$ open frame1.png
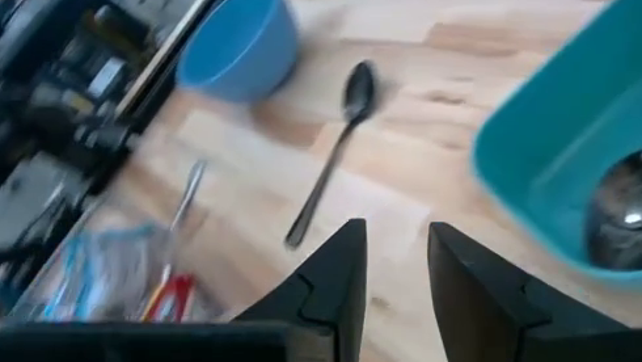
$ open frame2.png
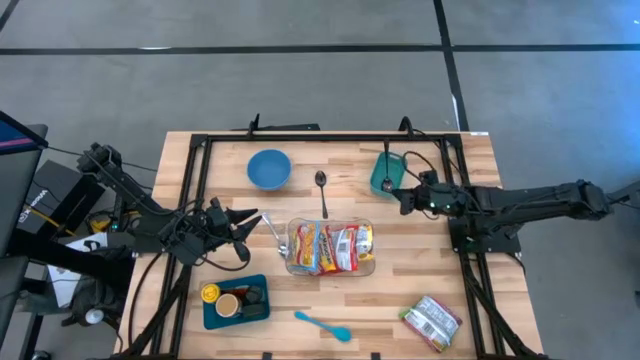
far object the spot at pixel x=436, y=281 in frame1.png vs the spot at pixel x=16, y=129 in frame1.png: The spot at pixel x=16, y=129 in frame1.png.
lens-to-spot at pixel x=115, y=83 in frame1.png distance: 366 centimeters.
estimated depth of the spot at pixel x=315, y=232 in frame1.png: 34 centimeters.
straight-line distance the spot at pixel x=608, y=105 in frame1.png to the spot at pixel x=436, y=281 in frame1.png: 21 centimeters.
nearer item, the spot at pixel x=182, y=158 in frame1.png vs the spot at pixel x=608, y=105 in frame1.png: The spot at pixel x=608, y=105 in frame1.png.
